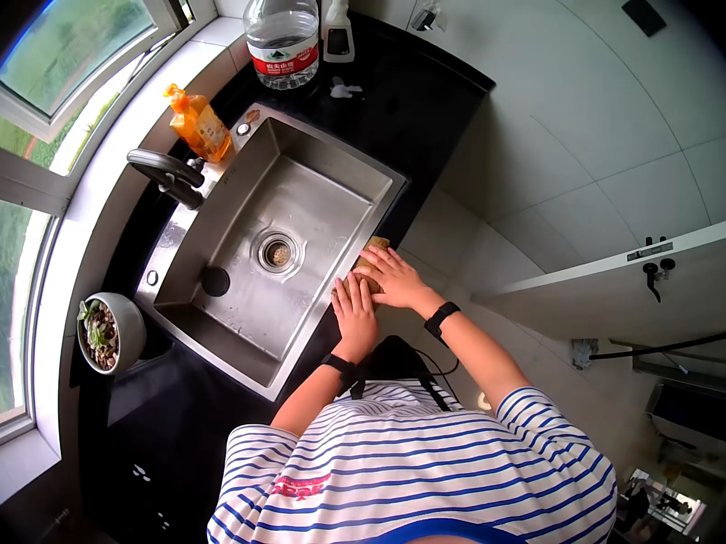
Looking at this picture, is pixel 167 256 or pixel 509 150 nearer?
pixel 167 256

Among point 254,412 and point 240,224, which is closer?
point 254,412

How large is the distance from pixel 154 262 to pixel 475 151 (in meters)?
1.124

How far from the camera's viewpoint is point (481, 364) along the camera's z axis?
39.1cm

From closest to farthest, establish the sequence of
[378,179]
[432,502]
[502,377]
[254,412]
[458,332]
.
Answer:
[432,502], [502,377], [458,332], [254,412], [378,179]

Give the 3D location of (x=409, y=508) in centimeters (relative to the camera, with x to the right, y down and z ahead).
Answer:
(3.4, 17.4, 14.9)

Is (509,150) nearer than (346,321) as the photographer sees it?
No

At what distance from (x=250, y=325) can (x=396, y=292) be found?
1.501ft

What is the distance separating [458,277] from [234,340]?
3.821ft

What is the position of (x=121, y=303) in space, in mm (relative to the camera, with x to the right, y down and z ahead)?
(-572, 60, 472)

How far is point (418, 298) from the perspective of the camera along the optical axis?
0.521m

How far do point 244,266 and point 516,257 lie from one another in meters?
1.372

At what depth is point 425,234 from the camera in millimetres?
1467

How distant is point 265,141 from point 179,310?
21.10 inches

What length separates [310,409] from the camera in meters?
0.392

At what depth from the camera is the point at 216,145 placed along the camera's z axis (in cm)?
53.6

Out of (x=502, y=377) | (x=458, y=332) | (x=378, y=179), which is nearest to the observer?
(x=502, y=377)

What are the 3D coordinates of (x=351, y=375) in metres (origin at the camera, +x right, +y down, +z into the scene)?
(-0.020, 0.184, 0.471)

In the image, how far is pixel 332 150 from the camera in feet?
2.136

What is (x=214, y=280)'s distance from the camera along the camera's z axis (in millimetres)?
735

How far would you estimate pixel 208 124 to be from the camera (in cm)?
47.1

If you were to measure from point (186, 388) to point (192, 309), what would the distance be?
0.282 m

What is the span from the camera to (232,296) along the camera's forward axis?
0.757 m
